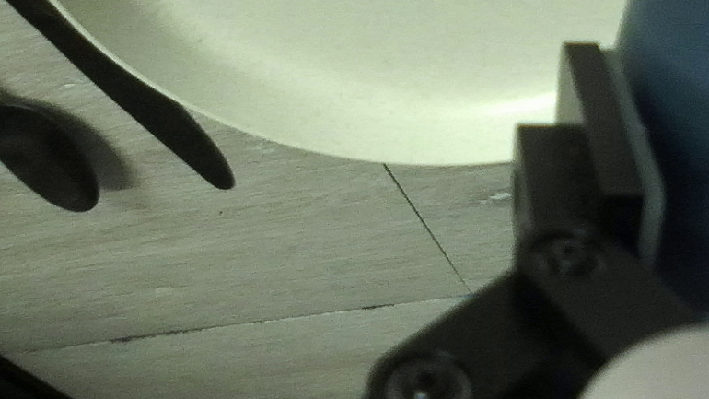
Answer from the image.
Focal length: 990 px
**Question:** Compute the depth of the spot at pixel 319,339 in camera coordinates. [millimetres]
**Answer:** About 608mm

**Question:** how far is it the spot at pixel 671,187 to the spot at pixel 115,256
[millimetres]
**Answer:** About 433mm

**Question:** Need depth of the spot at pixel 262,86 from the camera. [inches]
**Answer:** About 15.1in

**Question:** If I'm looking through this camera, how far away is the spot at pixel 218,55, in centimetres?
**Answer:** About 37.3cm

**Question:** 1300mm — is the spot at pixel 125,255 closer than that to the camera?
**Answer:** Yep

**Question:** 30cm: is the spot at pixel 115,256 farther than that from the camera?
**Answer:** Yep

